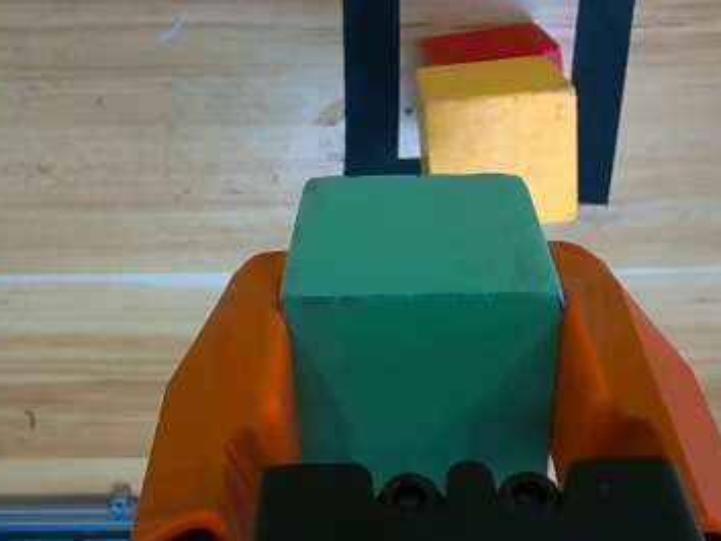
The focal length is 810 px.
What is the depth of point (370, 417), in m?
0.12
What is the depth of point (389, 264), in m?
0.12
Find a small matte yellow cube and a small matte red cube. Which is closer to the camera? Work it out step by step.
Small matte yellow cube: pixel (501, 115), depth ≈ 21.3 cm
Small matte red cube: pixel (511, 41), depth ≈ 26.4 cm
Compare the depths: 21.3 < 26.4
Closer to the camera: small matte yellow cube
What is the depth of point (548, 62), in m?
0.24
